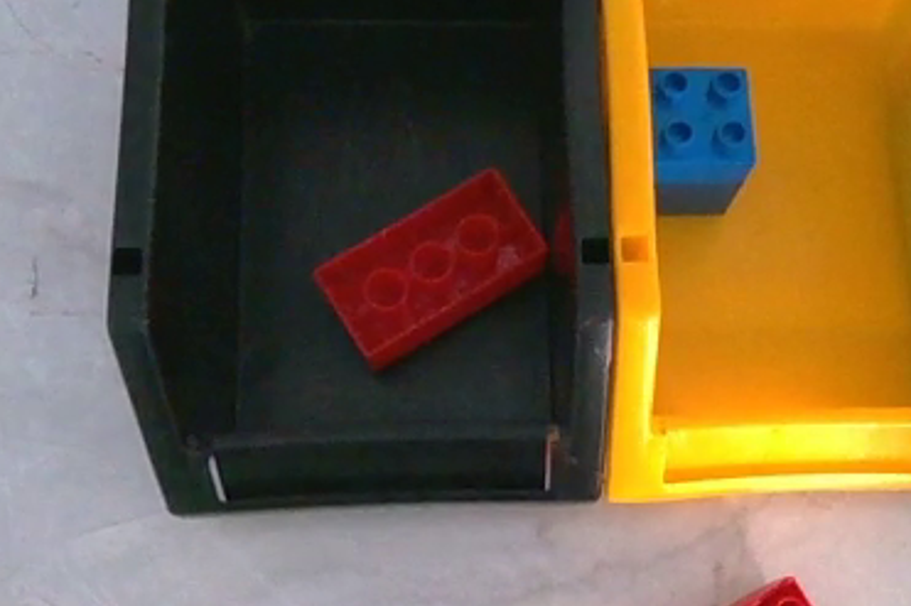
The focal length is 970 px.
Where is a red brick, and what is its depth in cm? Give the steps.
Position in the image: (433, 266)
Edges: (342, 323), (527, 211)
Span in the image = √((527 - 342)² + (323 - 211)²) = 216 px
Actual span ≈ 6.5 cm
Depth = focal length × actual span / span in the image = 970 × 6.5 / 216 = 29.2 cm
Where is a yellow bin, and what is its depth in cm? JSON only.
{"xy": [841, 344], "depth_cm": 31.7}
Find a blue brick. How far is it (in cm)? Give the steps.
Position in the image: (701, 138)
Edges: (701, 68), (707, 215)
Span in the image = √((707 - 701)² + (215 - 68)²) = 147 px
Actual span ≈ 4.7 cm
Depth = focal length × actual span / span in the image = 970 × 4.7 / 147 = 31.0 cm
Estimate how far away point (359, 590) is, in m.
0.293
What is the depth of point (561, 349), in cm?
27.7
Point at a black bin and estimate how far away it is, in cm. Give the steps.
Position in the image: (178, 185)
Edges: (120, 164), (606, 176)
Span in the image = √((606 - 120)² + (176 - 164)²) = 486 px
Actual span ≈ 11.9 cm
Depth = focal length × actual span / span in the image = 970 × 11.9 / 486 = 23.8 cm
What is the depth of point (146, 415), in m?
0.242
